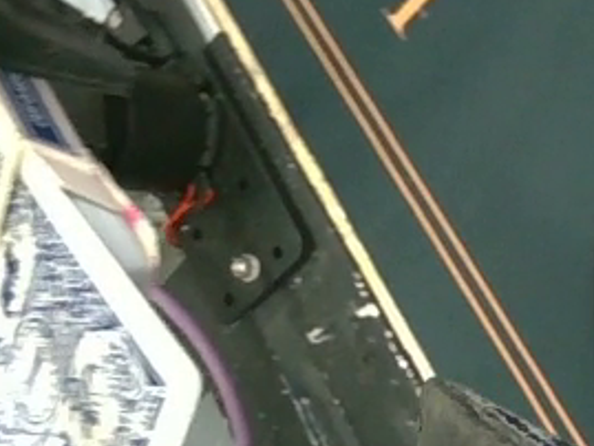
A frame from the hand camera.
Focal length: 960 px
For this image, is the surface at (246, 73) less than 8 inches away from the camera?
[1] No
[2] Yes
1
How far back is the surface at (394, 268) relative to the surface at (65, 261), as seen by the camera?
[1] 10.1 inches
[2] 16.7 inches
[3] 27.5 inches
1
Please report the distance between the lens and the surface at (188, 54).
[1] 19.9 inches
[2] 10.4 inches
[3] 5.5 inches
1
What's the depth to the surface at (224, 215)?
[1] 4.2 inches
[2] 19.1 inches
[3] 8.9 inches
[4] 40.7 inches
2
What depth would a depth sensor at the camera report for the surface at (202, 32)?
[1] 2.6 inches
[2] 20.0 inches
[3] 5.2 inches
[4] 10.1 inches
2
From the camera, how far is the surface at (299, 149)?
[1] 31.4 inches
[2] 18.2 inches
2
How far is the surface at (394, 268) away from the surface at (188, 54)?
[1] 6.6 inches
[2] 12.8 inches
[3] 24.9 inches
1
